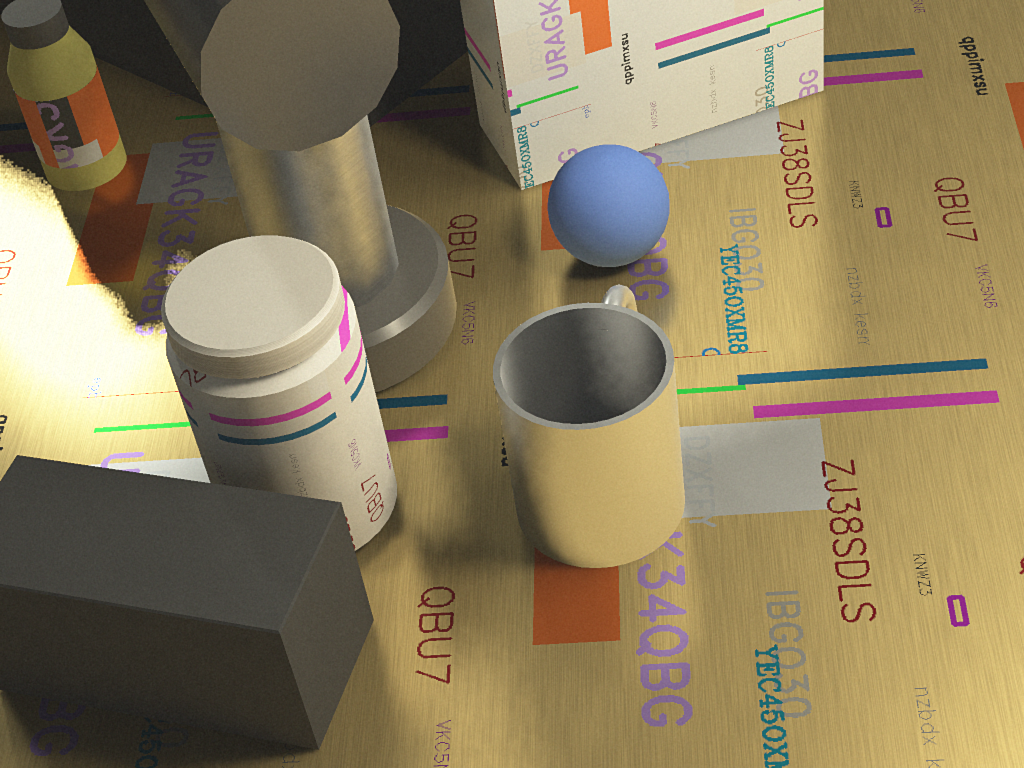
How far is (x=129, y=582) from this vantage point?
2.151 feet

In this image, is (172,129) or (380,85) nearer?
(380,85)

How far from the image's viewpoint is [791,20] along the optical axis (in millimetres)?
898

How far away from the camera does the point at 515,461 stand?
0.709m

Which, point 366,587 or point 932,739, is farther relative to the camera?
point 366,587

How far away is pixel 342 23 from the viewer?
69.6 cm

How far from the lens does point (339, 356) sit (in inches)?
26.84

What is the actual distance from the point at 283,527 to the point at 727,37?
1.209ft

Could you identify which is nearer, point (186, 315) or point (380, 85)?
point (186, 315)

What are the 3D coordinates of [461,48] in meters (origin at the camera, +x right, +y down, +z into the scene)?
(-0.028, -0.184, 0.995)

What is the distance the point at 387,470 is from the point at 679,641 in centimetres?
14.0

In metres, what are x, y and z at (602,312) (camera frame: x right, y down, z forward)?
(0.036, -0.028, 0.720)

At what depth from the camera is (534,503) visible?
2.348 ft

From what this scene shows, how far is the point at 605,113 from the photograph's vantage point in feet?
2.932

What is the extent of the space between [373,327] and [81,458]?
14.4 cm

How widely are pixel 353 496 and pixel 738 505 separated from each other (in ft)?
0.515

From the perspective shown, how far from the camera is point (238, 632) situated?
638 millimetres

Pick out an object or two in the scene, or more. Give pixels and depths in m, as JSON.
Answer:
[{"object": "jar", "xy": [279, 377], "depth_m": 0.671}, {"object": "bottle", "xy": [61, 97], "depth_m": 0.910}]
